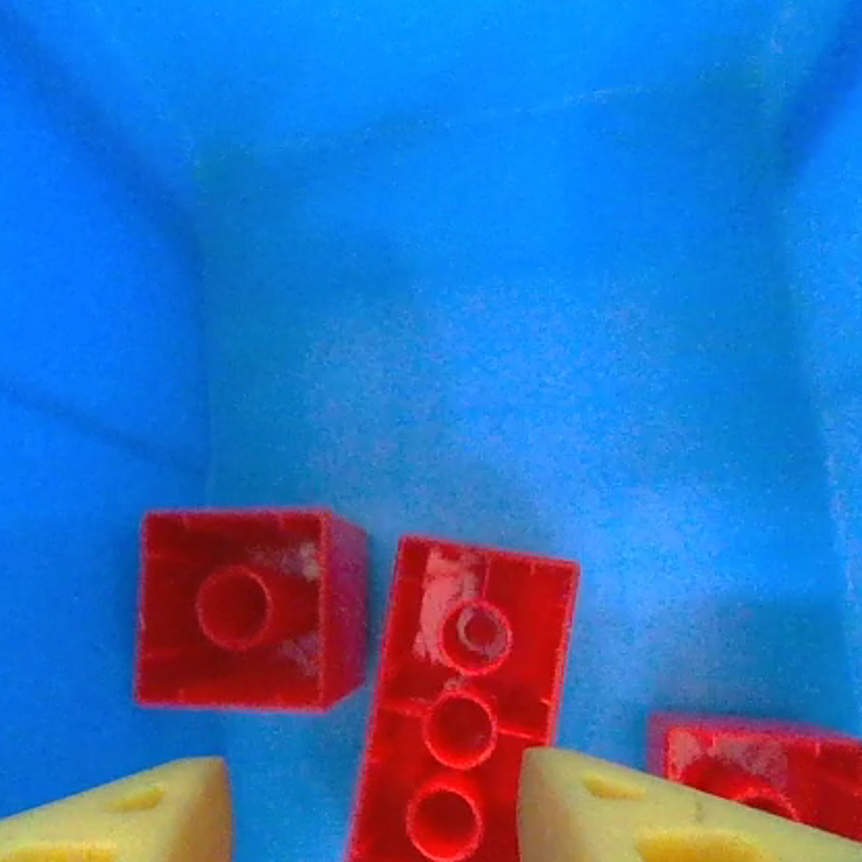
To tow the red studded plastic brick @ (477, 618) over to the red lego @ (805, 773), which way should the robot drag it, left or right? right
Sweeping the red studded plastic brick @ (477, 618) away from the red lego @ (805, 773) means moving it which way in the image, right or left? left
